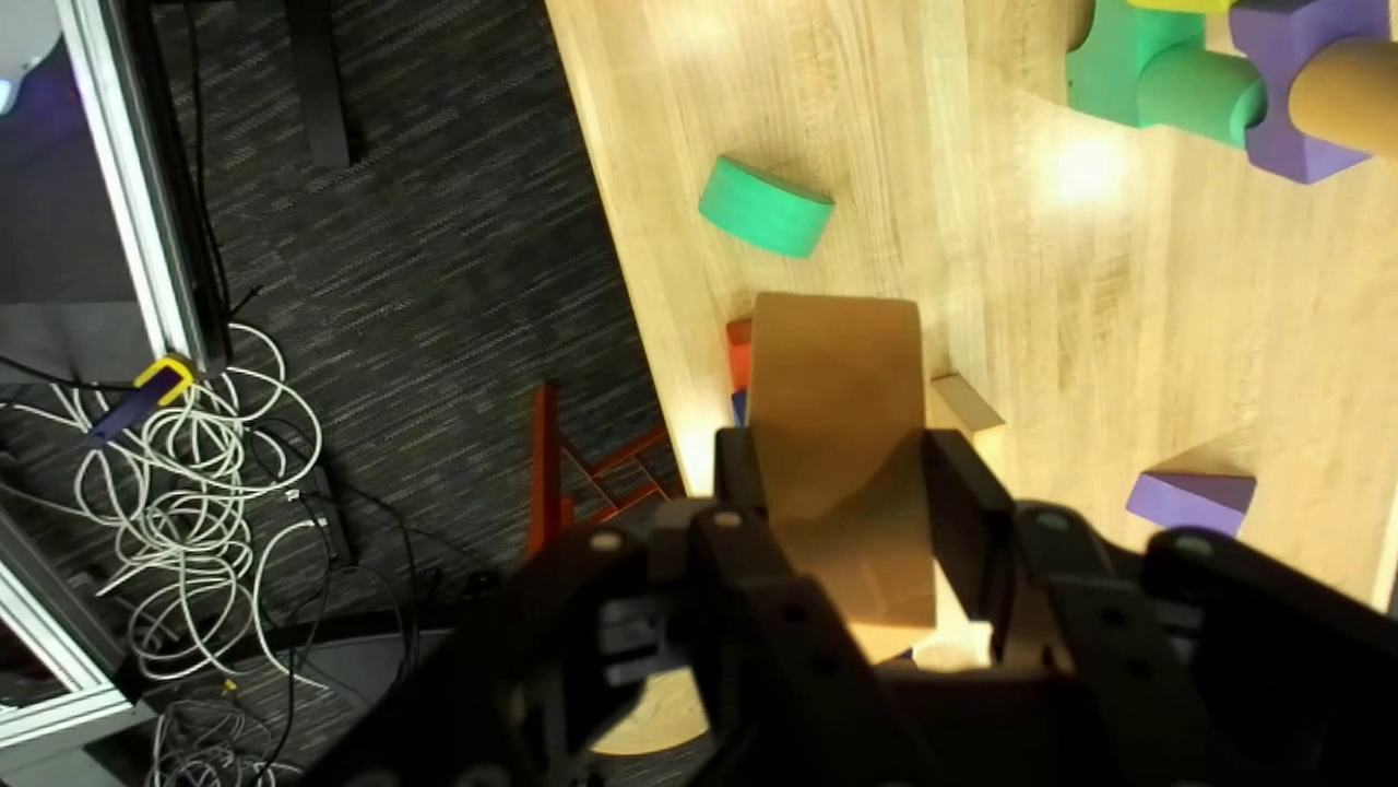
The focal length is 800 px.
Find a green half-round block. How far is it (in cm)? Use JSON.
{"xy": [769, 211], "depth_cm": 47.1}
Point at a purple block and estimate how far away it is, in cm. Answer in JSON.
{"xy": [1176, 498], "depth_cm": 63.1}
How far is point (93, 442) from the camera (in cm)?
57.5
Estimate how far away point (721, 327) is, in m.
0.547
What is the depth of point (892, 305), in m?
0.180
